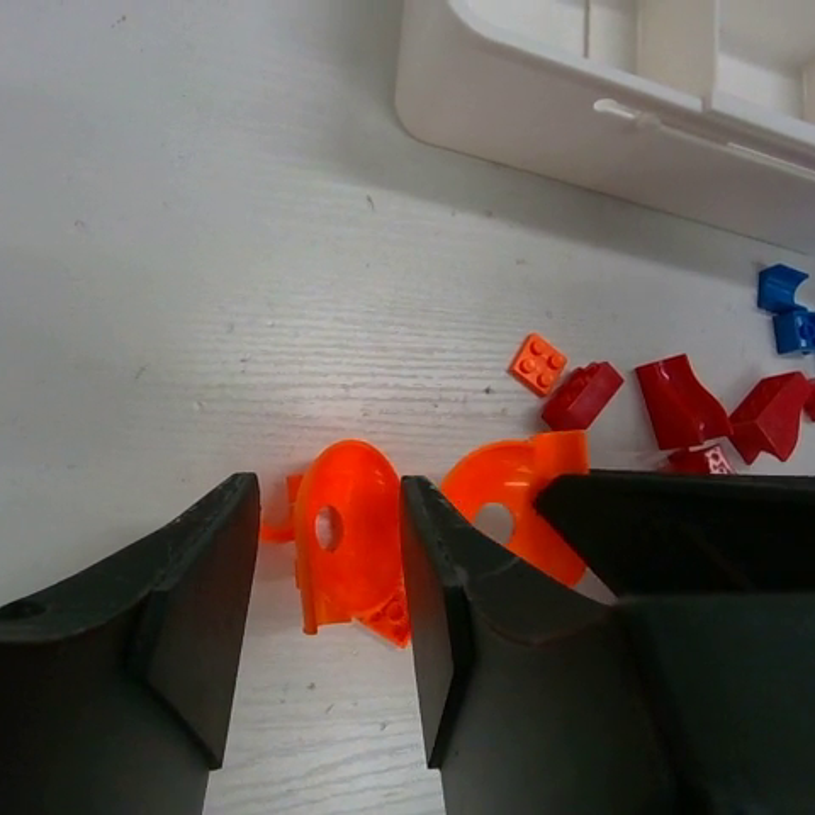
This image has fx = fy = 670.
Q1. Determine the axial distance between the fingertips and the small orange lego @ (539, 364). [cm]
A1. Around 7.5 centimetres

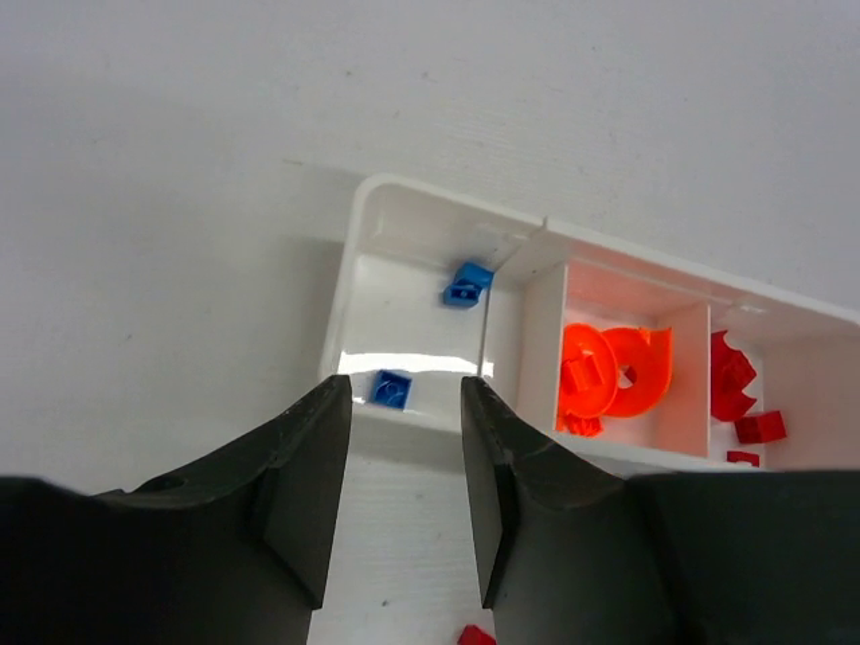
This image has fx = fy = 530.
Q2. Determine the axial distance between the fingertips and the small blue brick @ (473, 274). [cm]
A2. Around 10.7 centimetres

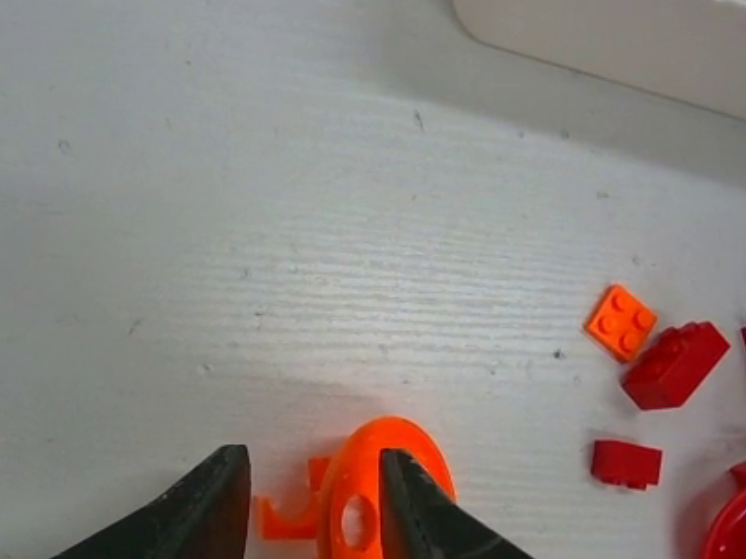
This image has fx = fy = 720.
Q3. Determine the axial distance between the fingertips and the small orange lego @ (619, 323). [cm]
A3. Around 5.6 centimetres

